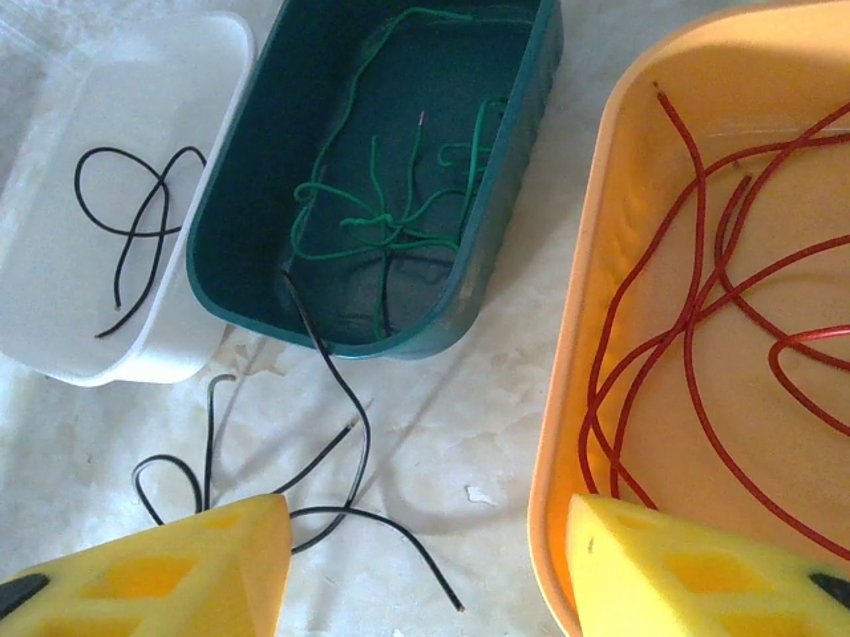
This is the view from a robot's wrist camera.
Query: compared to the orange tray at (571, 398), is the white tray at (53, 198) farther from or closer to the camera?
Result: Farther.
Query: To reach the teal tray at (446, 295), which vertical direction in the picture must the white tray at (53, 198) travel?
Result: Down.
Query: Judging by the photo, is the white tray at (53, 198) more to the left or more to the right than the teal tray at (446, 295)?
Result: Left.
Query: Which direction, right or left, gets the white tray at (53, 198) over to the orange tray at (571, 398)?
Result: Right.
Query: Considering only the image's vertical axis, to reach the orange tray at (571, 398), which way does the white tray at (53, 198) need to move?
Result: Down.
